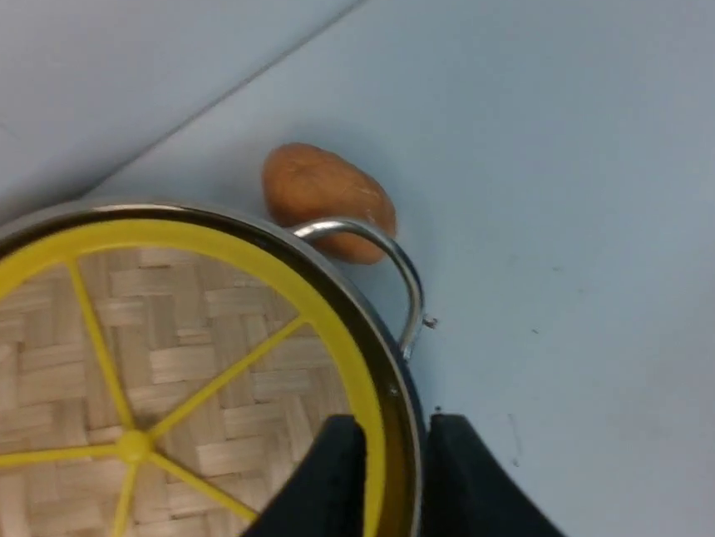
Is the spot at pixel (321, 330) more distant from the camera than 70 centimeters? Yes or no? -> no
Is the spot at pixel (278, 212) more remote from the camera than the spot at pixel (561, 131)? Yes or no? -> no
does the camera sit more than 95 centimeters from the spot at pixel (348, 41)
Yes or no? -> no
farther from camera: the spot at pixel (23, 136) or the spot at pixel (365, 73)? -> spot at pixel (365, 73)
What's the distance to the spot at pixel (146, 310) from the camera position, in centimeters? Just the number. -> 35.1
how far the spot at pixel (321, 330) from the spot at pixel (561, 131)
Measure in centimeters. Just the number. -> 28.9
